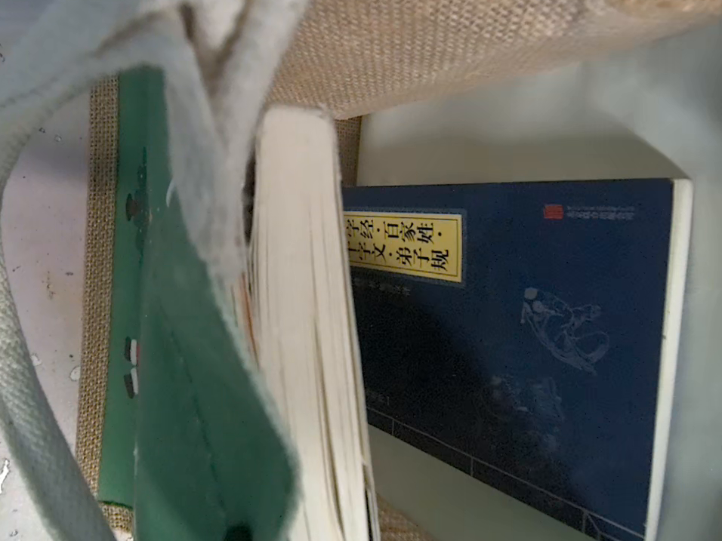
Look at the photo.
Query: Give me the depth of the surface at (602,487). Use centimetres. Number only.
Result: 19.7
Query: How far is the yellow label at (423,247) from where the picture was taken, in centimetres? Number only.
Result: 22.1
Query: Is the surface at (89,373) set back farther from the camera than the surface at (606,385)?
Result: Yep.
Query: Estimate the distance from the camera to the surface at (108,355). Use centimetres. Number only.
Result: 25.0
